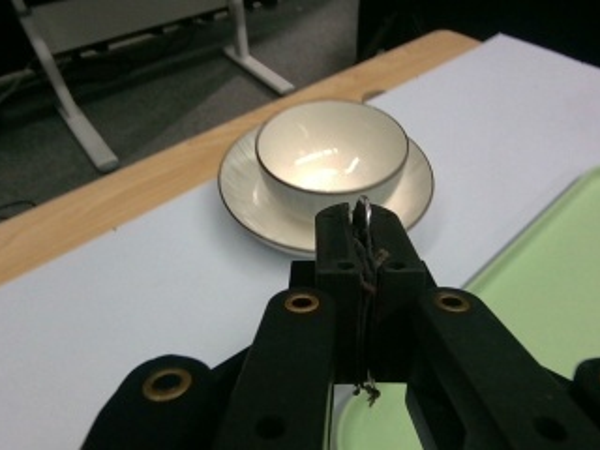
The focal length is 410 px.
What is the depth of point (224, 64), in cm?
182.5
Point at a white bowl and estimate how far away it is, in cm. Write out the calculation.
Pixel: (332, 145)
Edge pixels: (261, 173), (406, 138)
Size in the image = sqrt((406 - 261)^2 + (173 - 138)^2) = 149 px
Real size: about 11.5 cm
Distance = focal length * real size / size in the image = 410 * 11.5 / 149 = 31.6 cm
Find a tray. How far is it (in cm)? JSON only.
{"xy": [595, 285], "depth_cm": 30.5}
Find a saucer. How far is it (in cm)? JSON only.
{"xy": [285, 231], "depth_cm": 33.2}
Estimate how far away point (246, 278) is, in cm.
31.0
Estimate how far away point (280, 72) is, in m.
1.781
